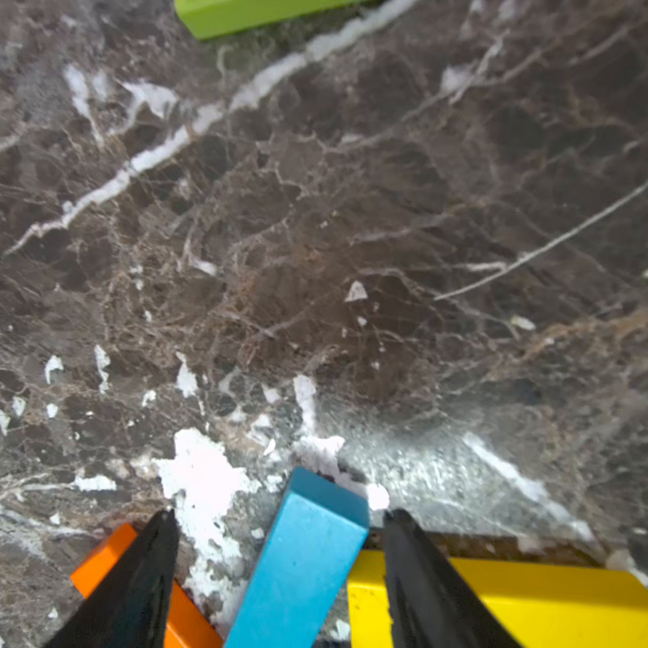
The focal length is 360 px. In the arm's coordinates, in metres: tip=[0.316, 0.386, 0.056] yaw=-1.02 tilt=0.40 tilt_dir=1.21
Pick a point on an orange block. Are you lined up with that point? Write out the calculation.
Orange block: at (190, 622)
Going straight down, the gripper lands at: (307, 459)
Gap right in the image ≈ -0.049 m
Gap up in the image ≈ -0.074 m
Image right, in the arm's axes = (cos(yaw), sin(yaw)) = (cos(-1.02), sin(-1.02)) = (0.523, -0.852)
Image up, in the arm's axes = (-sin(yaw), cos(yaw)) = (0.852, 0.523)
Move = gap right × image right + gap up × image up = -0.049 × (0.523, -0.852) + (-0.074) × (0.852, 0.523) = (-0.089, 0.003) m
Target = tip + move = (0.316, 0.386) + (-0.089, 0.003) = (0.227, 0.389) m
Distance to move = √((-0.089)² + 0.003²) = 0.089 m
Lined up (within 0.02 m)? 0.089 ≥ 0.02, so no
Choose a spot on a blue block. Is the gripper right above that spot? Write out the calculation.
Blue block: at (319, 532)
Going straight down, the gripper lands at: (307, 459)
Gap right in the image ≈ 0.006 m
Gap up in the image ≈ -0.017 m
Image right, in the arm's axes = (cos(yaw), sin(yaw)) = (cos(-1.02), sin(-1.02)) = (0.523, -0.852)
Image up, in the arm's axes = (-sin(yaw), cos(yaw)) = (0.852, 0.523)
Move = gap right × image right + gap up × image up = 0.006 × (0.523, -0.852) + (-0.017) × (0.852, 0.523) = (-0.011, -0.014) m
Target = tip + move = (0.316, 0.386) + (-0.011, -0.014) = (0.305, 0.372) m
Distance to move = √((-0.011)² + (-0.014)²) = 0.018 m
Lined up (within 0.02 m)? 0.018 < 0.02, so yes
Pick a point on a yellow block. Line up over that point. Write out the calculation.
Yellow block: at (557, 606)
Going straight down, the gripper lands at: (307, 459)
Gap right in the image ≈ 0.078 m
Gap up in the image ≈ -0.029 m
Image right, in the arm's axes = (cos(yaw), sin(yaw)) = (cos(-1.02), sin(-1.02)) = (0.523, -0.852)
Image up, in the arm's axes = (-sin(yaw), cos(yaw)) = (0.852, 0.523)
Move = gap right × image right + gap up × image up = 0.078 × (0.523, -0.852) + (-0.029) × (0.852, 0.523) = (0.016, -0.082) m
Target = tip + move = (0.316, 0.386) + (0.016, -0.082) = (0.332, 0.304) m
Distance to move = √(0.016² + (-0.082)²) = 0.084 m
Lined up to begin with (within 0.02 m)? 0.084 ≥ 0.02, so no
